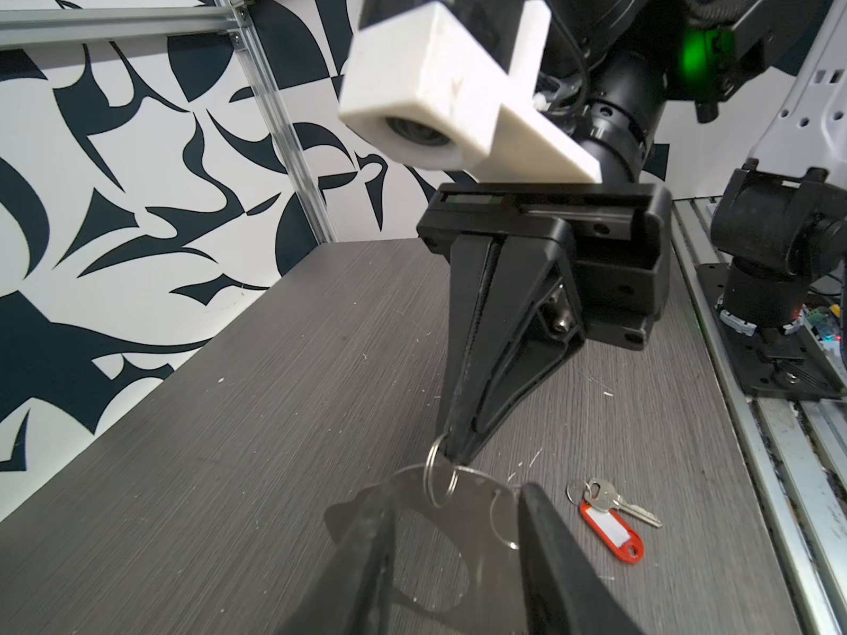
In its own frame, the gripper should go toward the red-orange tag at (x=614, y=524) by 4.7 inches right and 6.3 inches down.
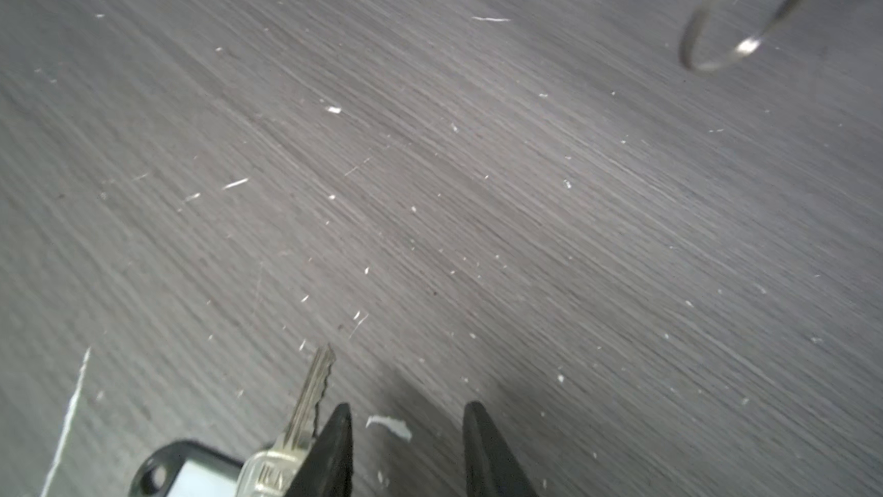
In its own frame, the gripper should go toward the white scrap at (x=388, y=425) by 0.4 inches left and 0.9 inches down.
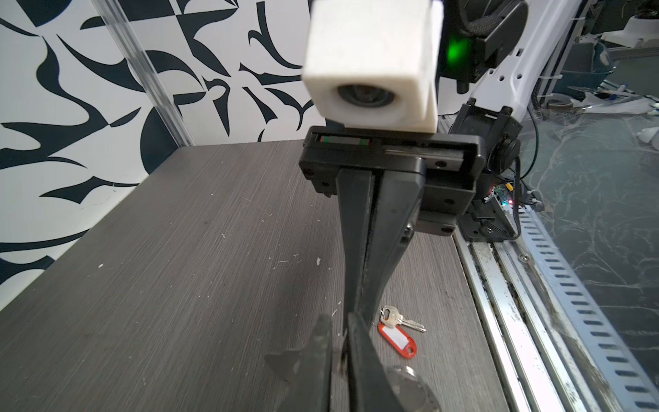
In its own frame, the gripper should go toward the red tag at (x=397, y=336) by 2.8 inches right and 6.5 inches down.
